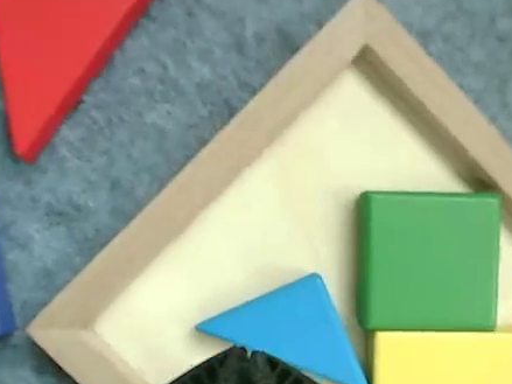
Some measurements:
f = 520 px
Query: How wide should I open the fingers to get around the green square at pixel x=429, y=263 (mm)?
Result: roughly 36 mm
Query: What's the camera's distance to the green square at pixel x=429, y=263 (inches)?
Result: Depth: 5.3 in.
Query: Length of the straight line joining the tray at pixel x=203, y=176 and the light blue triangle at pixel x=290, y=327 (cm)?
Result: Best guess: 4.4 cm.
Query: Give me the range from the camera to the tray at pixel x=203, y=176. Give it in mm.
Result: The camera is 131 mm from the tray at pixel x=203, y=176.
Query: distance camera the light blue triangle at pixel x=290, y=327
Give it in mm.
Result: Maybe 135 mm.
